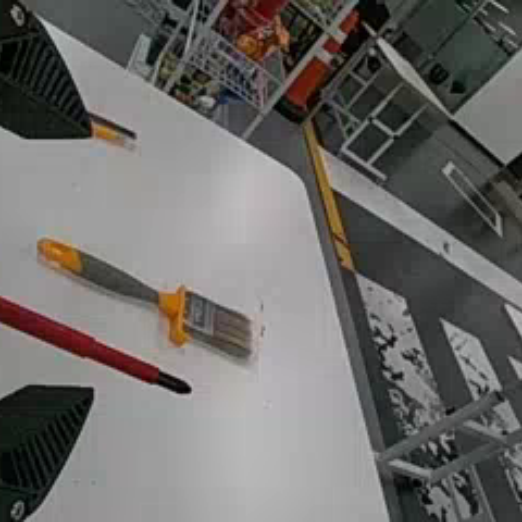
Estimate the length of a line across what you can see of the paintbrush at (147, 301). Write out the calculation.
Real size ≈ 22.1 cm
Endpoints: (39, 252), (251, 348)
Size in pixels = √((251 − 39)² + (348 − 252)²) = 233 px
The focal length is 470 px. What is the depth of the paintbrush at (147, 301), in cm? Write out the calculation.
Depth = focal length × real size ÷ size in pixels = 470 × 22.1 ÷ 233 = 44.6 cm
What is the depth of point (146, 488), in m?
0.343
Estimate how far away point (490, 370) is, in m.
2.825
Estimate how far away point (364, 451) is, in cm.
51.5
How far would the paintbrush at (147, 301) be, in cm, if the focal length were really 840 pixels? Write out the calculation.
Depth = focal length × real size ÷ size in pixels = 840 × 22.1 ÷ 233 = 79.7 cm
